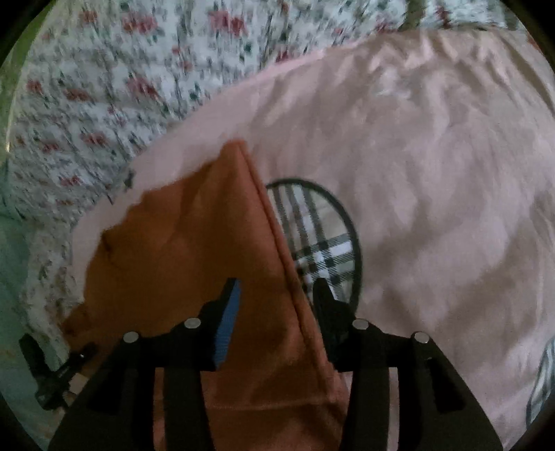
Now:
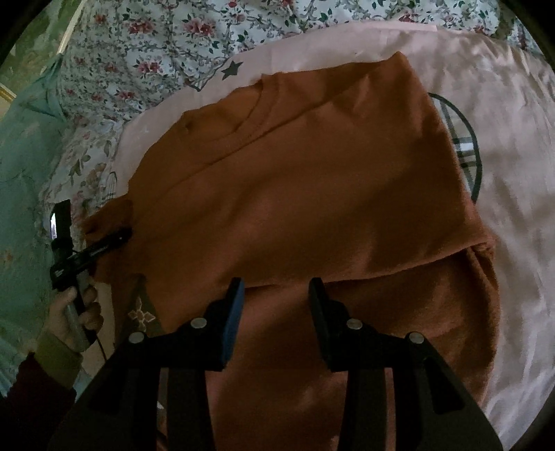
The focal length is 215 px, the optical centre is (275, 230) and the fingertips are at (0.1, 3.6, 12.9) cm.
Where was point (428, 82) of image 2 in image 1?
[289, 161]
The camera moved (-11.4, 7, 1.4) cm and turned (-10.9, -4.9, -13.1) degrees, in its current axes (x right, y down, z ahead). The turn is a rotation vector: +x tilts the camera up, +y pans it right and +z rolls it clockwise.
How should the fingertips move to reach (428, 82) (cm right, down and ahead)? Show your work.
Same point in image 1: (289, 161)
Lens distortion: too large to triangulate
Depth: about 13.7 cm
Right of the camera: about 15.6 cm
Down from the camera: about -15.2 cm
Offset = (right, down, depth) - fingertips = (15.6, -15.2, 13.7) - (0.1, 3.6, 12.9) = (15.5, -18.8, 0.8) cm
Would the fingertips close on that exact spot? no
